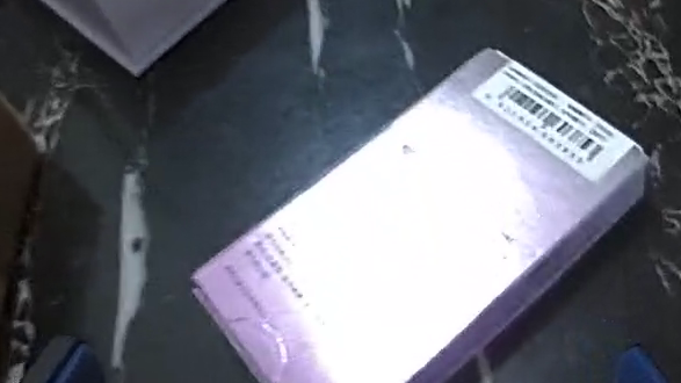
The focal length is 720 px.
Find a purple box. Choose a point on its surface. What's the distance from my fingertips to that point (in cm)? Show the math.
Where the fingertips would meet: pixel (368, 339), depth ≈ 12.9 cm
Purple box: pixel (422, 251), depth ≈ 14.1 cm
Ahead = object depth - fingertip depth = 14.1 - 12.9 = 1.2 cm
Right of the fingertips ≈ 1.1 cm
Down from the fingertips ≈ -1.5 cm
Straight-line distance = √(ahead² + right² + down²) = √(1.2² + 1.1² + (-1.5)²) = 2.2 cm
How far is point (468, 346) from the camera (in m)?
0.133
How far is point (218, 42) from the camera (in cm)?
22.0
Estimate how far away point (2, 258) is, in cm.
17.9
